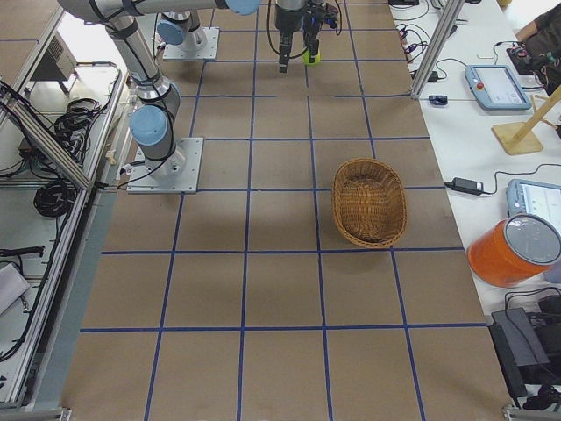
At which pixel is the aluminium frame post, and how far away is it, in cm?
(447, 18), 110.4 cm
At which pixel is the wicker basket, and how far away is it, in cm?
(369, 200), 113.6 cm
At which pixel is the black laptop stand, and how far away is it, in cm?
(528, 345), 90.2 cm
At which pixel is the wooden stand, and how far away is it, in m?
(516, 138), 1.371 m
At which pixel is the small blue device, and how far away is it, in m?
(434, 99), 1.492 m
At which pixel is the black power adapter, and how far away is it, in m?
(458, 184), 1.259 m
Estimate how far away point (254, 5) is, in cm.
65.6
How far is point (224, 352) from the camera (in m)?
0.914
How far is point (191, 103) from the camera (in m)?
1.398
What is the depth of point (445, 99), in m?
1.509
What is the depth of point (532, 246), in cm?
92.6
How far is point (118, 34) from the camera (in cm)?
88.2
